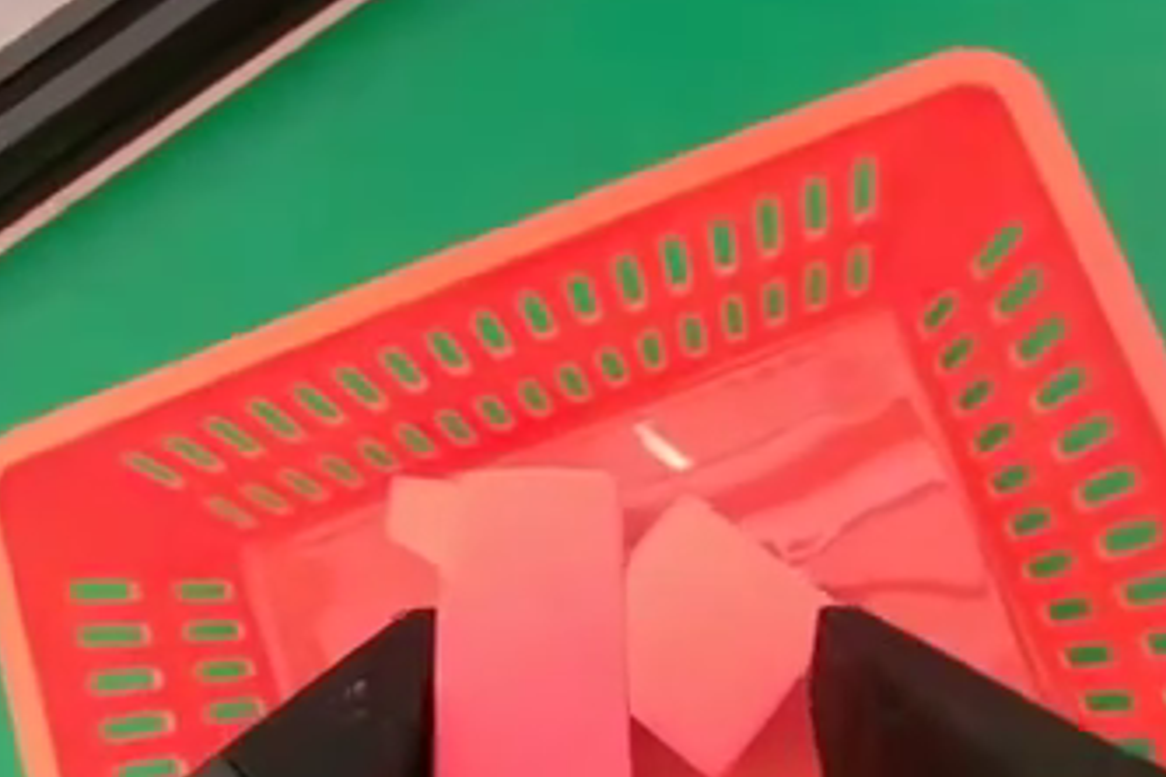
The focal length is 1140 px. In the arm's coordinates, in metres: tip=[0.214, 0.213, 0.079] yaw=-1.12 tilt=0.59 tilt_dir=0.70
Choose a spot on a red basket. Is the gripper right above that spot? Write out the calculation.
Red basket: pixel (880, 225)
Going straight down, the gripper lands at: (670, 695)
Offset right in the image ≈ 0.035 m
Offset up in the image ≈ 0.068 m
Image right, in the arm's axes = (cos(yaw), sin(yaw)) = (cos(-1.12), sin(-1.12)) = (0.436, -0.900)
Image up, in the arm's axes = (-sin(yaw), cos(yaw)) = (0.900, 0.436)
Move = offset right × image right + offset up × image up = 0.035 × (0.436, -0.900) + 0.068 × (0.900, 0.436) = (0.076, -0.002) m
Target = tip + move = (0.214, 0.213) + (0.076, -0.002) = (0.290, 0.211) m
Length of the move = √(0.076² + (-0.002)²) = 0.076 m
Lined up (within 0.02 m)? 0.076 ≥ 0.02, so no
